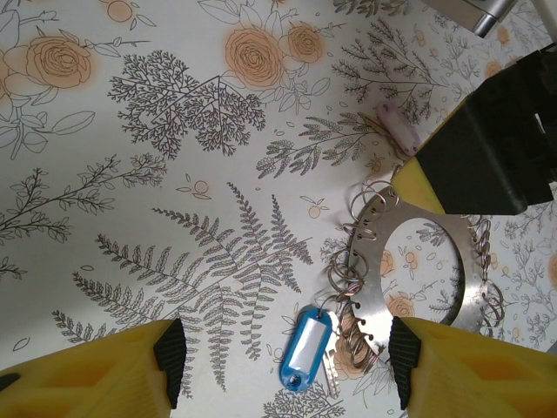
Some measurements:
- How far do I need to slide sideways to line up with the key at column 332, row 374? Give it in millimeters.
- Right by 29 millimeters
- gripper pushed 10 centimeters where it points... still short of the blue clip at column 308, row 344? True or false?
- False
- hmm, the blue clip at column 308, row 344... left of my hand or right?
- Right
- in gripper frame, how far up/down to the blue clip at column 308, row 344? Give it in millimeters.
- Down by 89 millimeters
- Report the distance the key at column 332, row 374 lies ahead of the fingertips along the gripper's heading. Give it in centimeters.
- 7.3 centimeters
